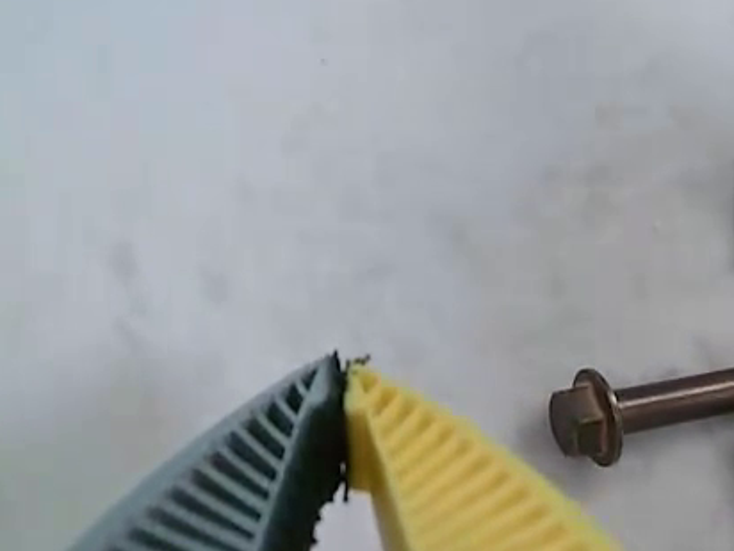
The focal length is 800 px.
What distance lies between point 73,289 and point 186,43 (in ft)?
0.290

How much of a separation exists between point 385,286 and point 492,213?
0.036 meters

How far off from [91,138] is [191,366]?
0.083 metres

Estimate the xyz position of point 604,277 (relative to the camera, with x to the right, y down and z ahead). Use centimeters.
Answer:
(6.2, 0.0, 20.6)

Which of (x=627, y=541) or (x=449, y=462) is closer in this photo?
(x=449, y=462)

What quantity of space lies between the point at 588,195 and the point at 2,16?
0.675 ft

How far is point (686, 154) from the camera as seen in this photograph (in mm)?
219

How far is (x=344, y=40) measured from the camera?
25.2 centimetres

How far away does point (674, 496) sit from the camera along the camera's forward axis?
18.3cm

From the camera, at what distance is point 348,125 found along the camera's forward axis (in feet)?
0.779

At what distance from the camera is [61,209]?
0.237m

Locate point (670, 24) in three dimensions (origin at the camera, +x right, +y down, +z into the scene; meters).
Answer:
(0.094, -0.077, 0.240)

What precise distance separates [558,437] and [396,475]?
87 millimetres

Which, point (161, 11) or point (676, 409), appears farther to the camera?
point (161, 11)

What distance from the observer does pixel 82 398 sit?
0.692 ft

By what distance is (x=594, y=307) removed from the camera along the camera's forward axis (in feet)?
0.666

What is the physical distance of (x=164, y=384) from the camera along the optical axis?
210 millimetres

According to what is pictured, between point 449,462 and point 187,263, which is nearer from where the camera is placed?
point 449,462

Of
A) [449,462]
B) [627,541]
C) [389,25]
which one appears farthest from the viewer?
[389,25]

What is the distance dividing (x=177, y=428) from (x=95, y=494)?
0.023 meters

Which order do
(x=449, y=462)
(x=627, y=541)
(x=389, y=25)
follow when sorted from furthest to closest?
1. (x=389, y=25)
2. (x=627, y=541)
3. (x=449, y=462)

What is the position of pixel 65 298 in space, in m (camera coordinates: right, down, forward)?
(-0.082, 0.006, 0.225)

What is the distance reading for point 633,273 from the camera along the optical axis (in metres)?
0.206
